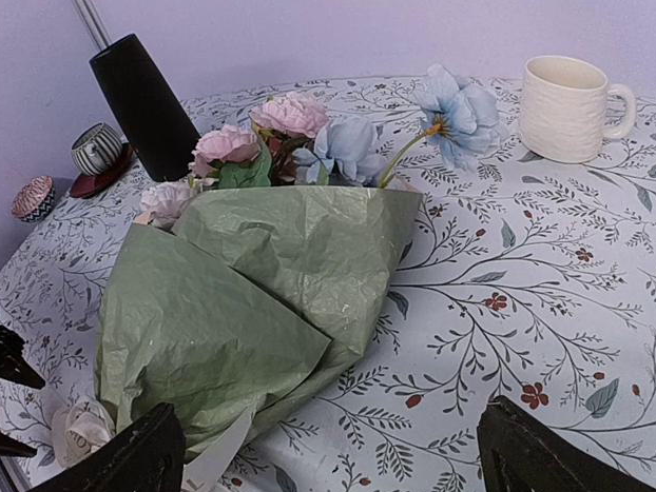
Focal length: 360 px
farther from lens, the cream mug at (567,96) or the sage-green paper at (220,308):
The cream mug.
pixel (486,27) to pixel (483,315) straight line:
406 mm.
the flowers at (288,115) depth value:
261 mm.
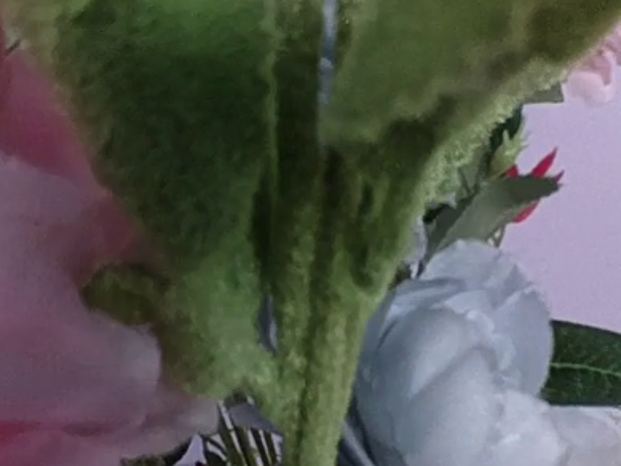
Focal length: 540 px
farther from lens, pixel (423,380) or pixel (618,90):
Pixel (618,90).
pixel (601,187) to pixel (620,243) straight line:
75 mm.
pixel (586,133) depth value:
423 mm.
